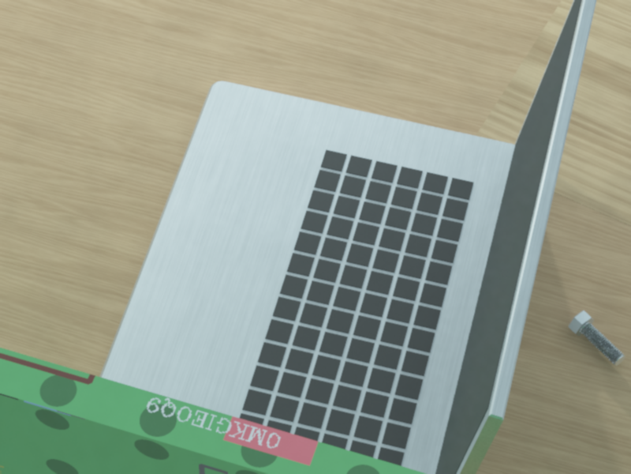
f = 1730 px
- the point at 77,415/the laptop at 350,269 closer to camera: The point at 77,415.
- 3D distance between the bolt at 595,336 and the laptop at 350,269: 17.6 cm.
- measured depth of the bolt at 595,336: 118.3 cm.
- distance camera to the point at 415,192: 124.8 cm.
